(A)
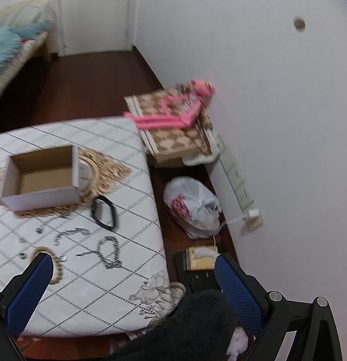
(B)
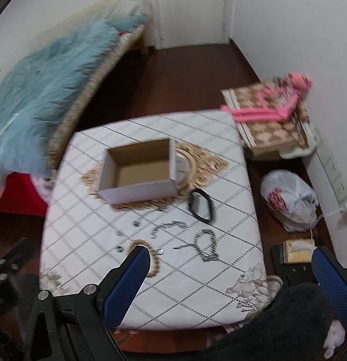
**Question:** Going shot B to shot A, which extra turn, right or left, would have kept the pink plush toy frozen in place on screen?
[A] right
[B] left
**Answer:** B

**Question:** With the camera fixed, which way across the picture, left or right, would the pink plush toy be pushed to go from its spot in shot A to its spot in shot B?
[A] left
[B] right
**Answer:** B

